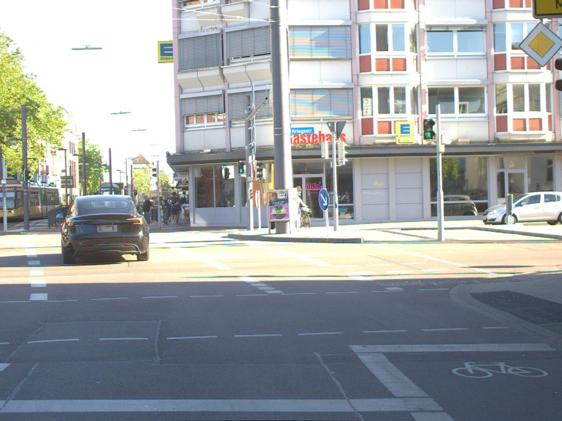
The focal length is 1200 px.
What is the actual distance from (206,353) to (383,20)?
4841 centimetres

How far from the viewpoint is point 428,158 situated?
59.0 m

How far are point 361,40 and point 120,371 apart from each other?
49468 millimetres

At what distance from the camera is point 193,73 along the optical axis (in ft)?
201

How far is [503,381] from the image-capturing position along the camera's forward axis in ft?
31.3

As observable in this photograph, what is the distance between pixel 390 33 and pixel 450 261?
39.4 m

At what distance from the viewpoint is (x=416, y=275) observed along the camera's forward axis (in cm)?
2105

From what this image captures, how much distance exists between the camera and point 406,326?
13.4m

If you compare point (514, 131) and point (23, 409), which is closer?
point (23, 409)

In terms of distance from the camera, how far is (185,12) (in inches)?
2424

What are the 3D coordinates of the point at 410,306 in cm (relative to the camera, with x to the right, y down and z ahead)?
(168, 124, 1565)

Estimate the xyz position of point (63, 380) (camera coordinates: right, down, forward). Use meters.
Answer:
(-1.71, 1.33, 9.43)

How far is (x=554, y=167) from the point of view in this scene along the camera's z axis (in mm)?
66900

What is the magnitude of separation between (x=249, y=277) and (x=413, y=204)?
3857 centimetres

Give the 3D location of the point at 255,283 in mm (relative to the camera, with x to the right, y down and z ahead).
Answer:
(-413, 1193, 19775)

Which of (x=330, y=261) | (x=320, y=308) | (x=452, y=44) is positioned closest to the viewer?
(x=320, y=308)

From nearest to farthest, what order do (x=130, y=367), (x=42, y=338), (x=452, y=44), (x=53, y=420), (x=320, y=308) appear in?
1. (x=53, y=420)
2. (x=130, y=367)
3. (x=42, y=338)
4. (x=320, y=308)
5. (x=452, y=44)

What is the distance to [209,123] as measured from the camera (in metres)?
65.7

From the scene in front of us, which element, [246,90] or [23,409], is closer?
[23,409]

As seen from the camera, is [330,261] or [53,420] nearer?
[53,420]

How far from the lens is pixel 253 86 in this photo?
59037 millimetres

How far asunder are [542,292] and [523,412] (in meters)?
9.02

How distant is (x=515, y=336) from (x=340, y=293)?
5.45 m
